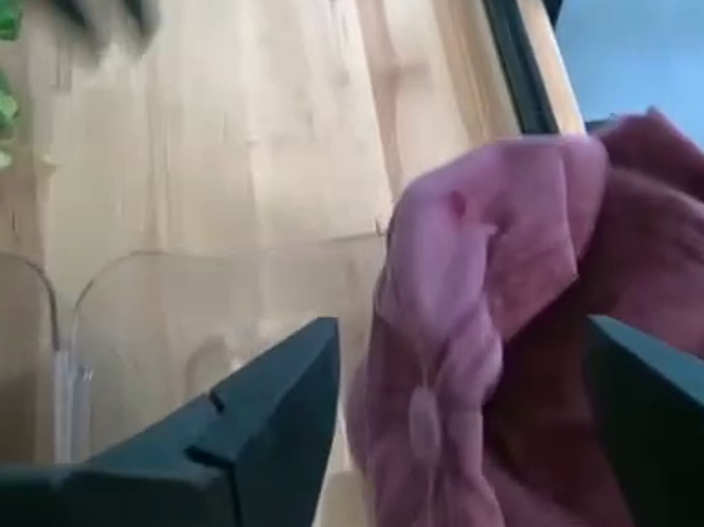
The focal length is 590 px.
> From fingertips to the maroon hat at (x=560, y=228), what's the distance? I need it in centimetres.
10.7 cm
